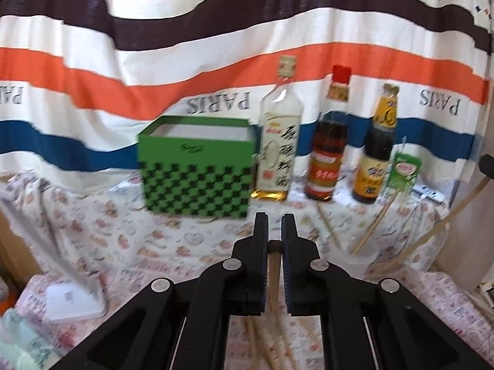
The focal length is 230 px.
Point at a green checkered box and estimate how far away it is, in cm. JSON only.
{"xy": [197, 172], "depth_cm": 32.1}
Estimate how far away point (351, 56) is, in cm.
38.8
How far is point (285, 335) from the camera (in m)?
0.290
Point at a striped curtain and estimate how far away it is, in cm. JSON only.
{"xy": [234, 22], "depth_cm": 31.2}
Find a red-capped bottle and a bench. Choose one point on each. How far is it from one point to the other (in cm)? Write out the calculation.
Red-capped bottle: at (329, 150), depth ≈ 40.0 cm
Bench: at (122, 240), depth ≈ 36.7 cm
Gap across the image ≈ 43.5 cm
Depth gap = 40.0 - 36.7 = 3.3 cm
Distance = √(gap across the image² + depth gap²) = √(43.5² + 3.3²) = 43.6 cm
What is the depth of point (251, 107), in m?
0.437
